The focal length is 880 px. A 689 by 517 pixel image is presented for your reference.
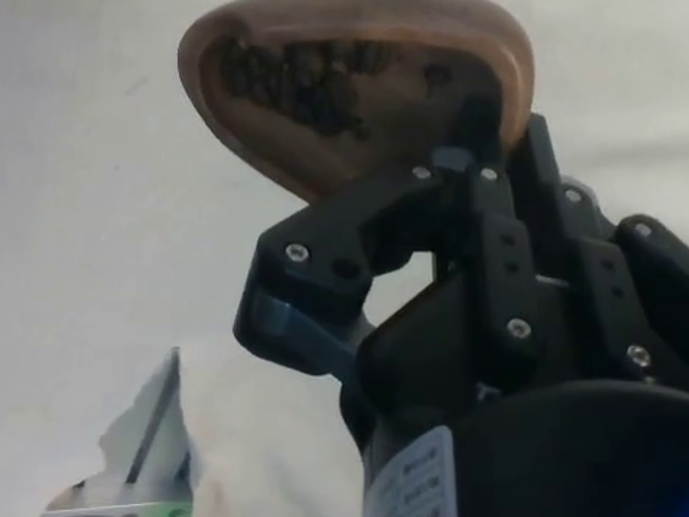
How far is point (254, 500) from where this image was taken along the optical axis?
79.6 cm

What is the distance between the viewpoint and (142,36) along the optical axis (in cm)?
42.9

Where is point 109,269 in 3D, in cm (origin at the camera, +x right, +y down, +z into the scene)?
(-14.1, 0.7, 53.6)

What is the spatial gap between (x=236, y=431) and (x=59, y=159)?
0.310 metres

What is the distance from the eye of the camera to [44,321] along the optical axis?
55.4 cm

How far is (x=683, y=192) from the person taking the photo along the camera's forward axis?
64.0cm

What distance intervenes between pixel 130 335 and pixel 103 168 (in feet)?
0.475

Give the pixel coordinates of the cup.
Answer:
[350, 81]

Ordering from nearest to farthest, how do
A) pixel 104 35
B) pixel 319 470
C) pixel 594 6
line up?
pixel 104 35, pixel 594 6, pixel 319 470

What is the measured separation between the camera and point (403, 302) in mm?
640

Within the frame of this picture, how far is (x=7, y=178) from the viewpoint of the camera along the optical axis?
18.43 inches

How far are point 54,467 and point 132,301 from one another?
0.177 metres

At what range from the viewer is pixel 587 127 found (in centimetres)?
56.0

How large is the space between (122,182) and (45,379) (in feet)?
0.578

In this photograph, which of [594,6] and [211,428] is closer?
[594,6]

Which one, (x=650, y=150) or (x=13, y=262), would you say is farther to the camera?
(x=650, y=150)

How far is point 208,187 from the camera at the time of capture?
0.510m

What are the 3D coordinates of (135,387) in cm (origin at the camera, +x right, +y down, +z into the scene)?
(-14.7, 9.1, 62.6)
